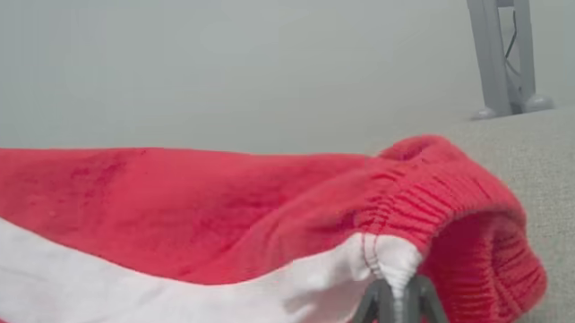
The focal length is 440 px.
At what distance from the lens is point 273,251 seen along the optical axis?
143 millimetres

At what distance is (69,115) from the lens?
2.947 feet

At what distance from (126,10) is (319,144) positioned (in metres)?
0.334

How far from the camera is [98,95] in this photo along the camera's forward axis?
0.844 metres

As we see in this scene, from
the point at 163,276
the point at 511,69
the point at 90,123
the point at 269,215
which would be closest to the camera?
the point at 269,215

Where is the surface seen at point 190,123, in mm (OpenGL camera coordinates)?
(-156, 59, -807)

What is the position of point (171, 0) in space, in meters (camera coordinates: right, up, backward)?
(-0.155, 0.221, -0.696)

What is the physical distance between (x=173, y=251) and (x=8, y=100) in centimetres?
88.7

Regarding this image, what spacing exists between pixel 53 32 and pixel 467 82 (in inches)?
25.21

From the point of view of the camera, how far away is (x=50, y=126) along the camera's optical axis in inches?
36.76

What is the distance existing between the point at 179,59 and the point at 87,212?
58.0 centimetres

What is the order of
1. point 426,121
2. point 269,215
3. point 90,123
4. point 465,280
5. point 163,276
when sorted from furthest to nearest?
point 90,123, point 426,121, point 163,276, point 269,215, point 465,280

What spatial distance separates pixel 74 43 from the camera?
2.631 feet

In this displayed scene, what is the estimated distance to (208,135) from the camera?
80.6 cm

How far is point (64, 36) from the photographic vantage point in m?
0.802

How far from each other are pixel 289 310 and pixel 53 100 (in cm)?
86.5

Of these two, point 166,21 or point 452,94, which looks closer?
point 452,94

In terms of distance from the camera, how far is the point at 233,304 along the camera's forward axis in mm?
155

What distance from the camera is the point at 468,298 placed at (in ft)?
0.399

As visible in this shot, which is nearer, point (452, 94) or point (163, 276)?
point (163, 276)

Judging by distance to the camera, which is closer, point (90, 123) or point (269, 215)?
point (269, 215)

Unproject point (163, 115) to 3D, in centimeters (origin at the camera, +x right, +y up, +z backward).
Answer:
(-20.1, 7.2, -82.0)

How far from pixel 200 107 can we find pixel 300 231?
2.211ft
